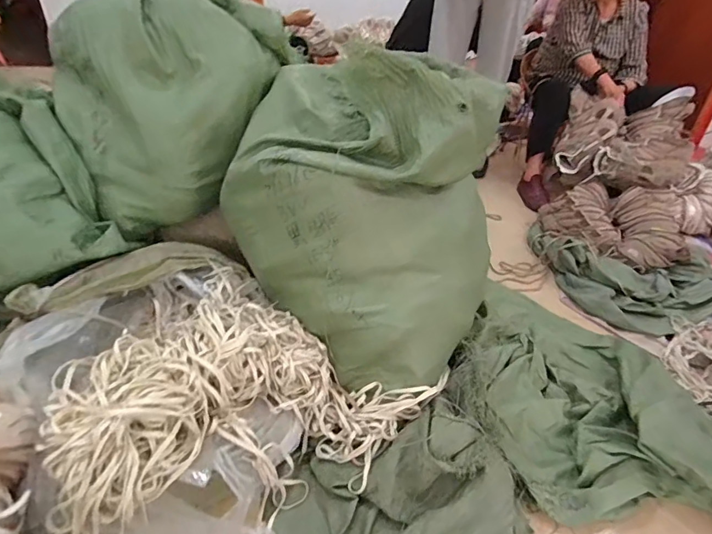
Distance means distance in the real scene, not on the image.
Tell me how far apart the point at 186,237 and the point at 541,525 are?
1002 mm

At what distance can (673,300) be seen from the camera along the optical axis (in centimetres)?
129.2

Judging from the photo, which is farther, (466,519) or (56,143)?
(56,143)

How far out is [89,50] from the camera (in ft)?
3.134

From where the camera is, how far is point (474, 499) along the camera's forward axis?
72.8 cm

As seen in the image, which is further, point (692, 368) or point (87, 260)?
point (692, 368)

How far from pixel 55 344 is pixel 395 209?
63.3 cm

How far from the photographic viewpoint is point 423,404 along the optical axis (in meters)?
0.867

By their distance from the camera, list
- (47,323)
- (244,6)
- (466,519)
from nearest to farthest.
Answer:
1. (466,519)
2. (47,323)
3. (244,6)

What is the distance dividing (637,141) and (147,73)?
5.780 ft

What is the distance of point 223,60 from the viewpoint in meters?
0.953

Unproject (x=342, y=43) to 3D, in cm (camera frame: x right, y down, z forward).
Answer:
(-7.5, -133.7, 261.4)

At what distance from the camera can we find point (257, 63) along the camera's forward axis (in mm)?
1027

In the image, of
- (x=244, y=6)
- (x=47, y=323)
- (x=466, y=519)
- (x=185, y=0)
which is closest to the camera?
(x=466, y=519)

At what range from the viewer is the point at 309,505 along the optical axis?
80.0 cm

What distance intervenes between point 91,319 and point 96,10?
634 millimetres

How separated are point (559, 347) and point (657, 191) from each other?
87.3 cm

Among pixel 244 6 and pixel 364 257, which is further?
pixel 244 6

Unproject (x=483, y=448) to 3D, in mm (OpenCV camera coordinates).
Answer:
(232, 329, 783)

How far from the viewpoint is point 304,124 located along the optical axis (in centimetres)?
91.1

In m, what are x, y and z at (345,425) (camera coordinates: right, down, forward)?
(-0.019, 0.306, 0.841)

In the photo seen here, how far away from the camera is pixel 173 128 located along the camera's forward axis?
94.9cm

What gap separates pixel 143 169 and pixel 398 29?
1.675 m
